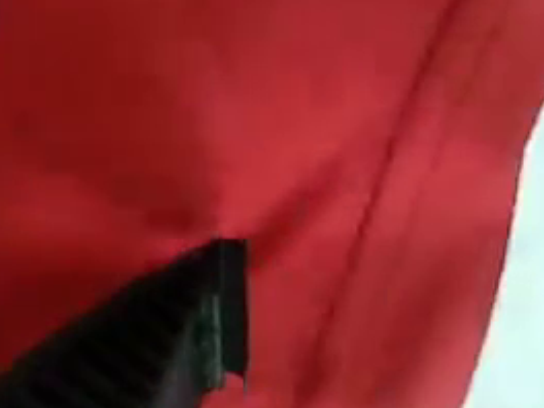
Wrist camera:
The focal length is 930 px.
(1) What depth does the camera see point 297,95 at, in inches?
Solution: 5.4
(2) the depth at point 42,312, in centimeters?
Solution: 15.0
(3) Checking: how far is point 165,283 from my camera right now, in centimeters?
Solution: 12.4
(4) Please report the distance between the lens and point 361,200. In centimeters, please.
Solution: 14.5
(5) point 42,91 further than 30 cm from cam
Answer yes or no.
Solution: no
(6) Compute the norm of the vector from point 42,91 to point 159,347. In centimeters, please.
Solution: 4.6
